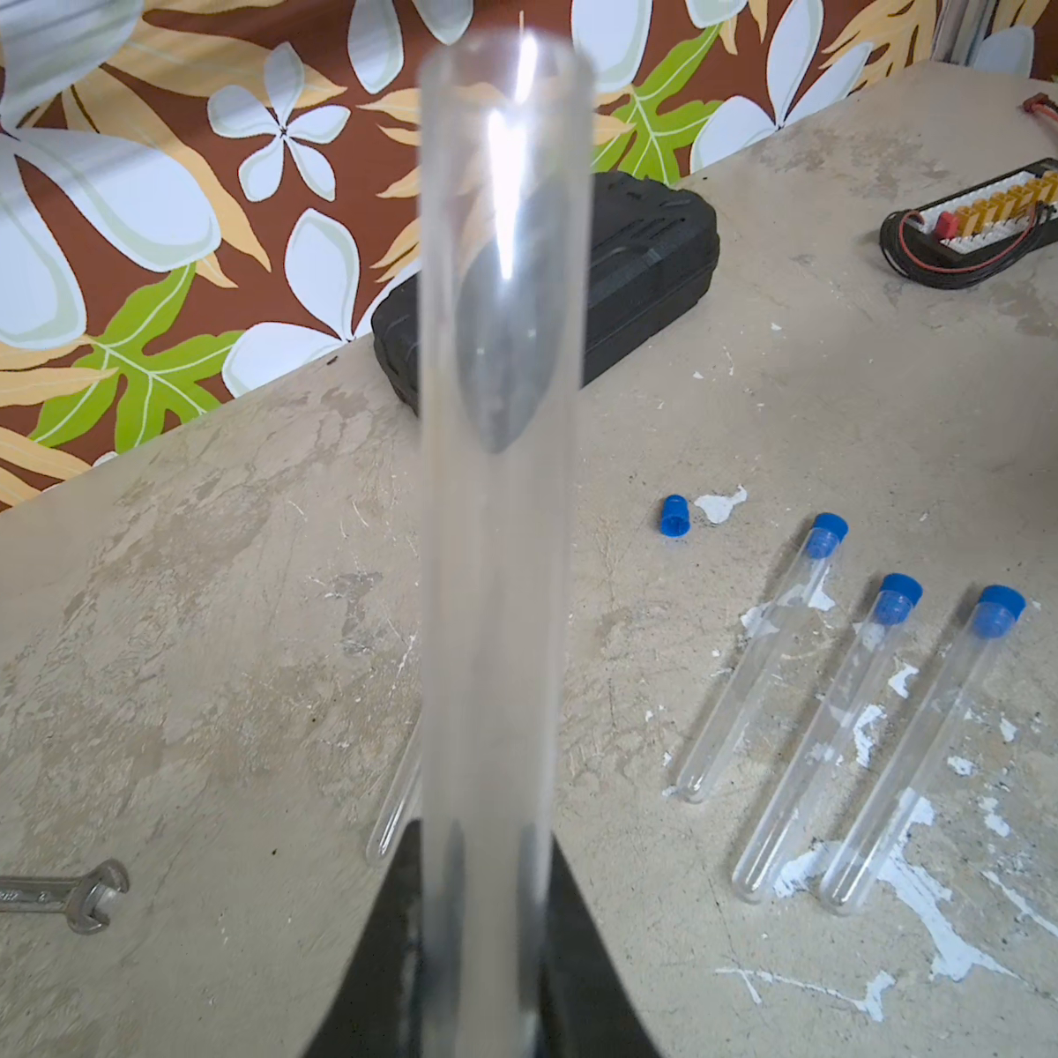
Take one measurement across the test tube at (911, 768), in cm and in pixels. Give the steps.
True size ~ 15.8 cm
Edges: (833, 909), (1012, 589)
Size in the image = sqrt((1012 - 833)**2 + (909 - 589)**2) = 367 px
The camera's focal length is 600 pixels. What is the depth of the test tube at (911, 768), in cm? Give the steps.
Distance from the camera = focal length * true size / size in the image = 600 * 15.8 / 367 = 25.8 cm
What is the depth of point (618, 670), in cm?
30.2
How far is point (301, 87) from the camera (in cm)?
42.7
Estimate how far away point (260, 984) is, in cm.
25.2
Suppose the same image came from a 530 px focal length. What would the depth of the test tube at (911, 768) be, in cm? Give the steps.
Distance from the camera = focal length * true size / size in the image = 530 * 15.8 / 367 = 22.8 cm
